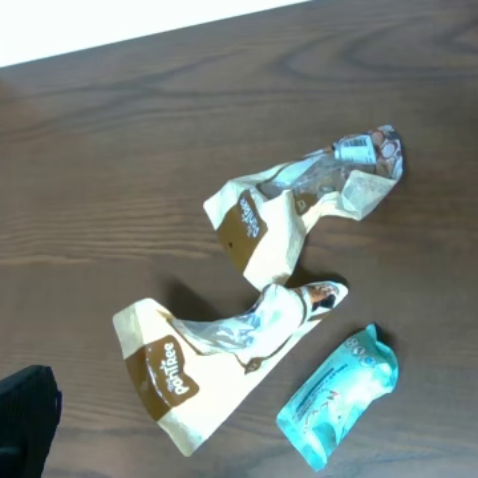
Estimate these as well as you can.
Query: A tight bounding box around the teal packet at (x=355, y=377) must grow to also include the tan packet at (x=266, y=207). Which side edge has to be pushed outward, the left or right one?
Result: Left.
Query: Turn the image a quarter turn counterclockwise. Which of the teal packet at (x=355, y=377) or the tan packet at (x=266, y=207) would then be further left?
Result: The tan packet.
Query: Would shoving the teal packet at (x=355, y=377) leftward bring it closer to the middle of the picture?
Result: Yes.
